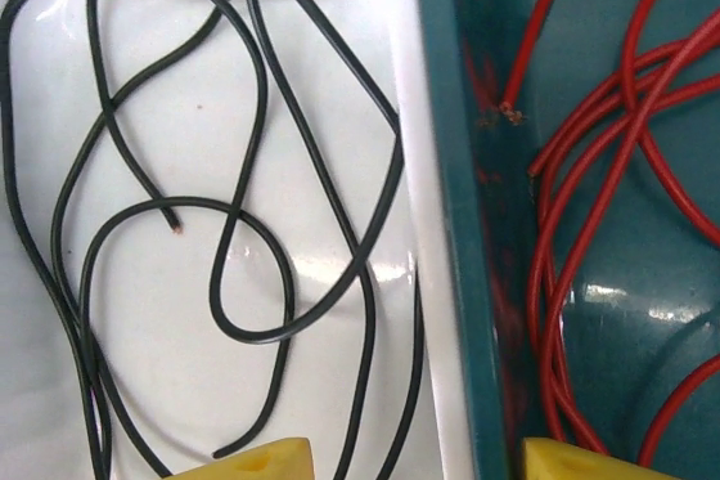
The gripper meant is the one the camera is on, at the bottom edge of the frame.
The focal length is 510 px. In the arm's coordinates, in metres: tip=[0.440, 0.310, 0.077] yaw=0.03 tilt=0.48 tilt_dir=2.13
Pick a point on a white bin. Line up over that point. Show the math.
White bin: pixel (422, 214)
Spot straight below the gripper: (464, 383)
Gap right in the picture ≈ 0.003 m
Gap up in the picture ≈ 0.045 m
Picture right, in the arm's axes = (cos(yaw), sin(yaw)) = (cos(0.03), sin(0.03)) = (1.000, 0.030)
Picture up, in the arm's axes = (-sin(yaw), cos(yaw)) = (-0.030, 1.000)
Move = gap right * picture right + gap up * picture up = 0.003 * (1.000, 0.030) + 0.045 * (-0.030, 1.000) = (0.002, 0.045) m
New position = tip + move = (0.440, 0.310) + (0.002, 0.045) = (0.442, 0.355) m
Length of the move = sqrt(0.002^2 + 0.045^2) = 0.045 m
Lined up already (within 0.02 m)? 0.045 >= 0.02, so no
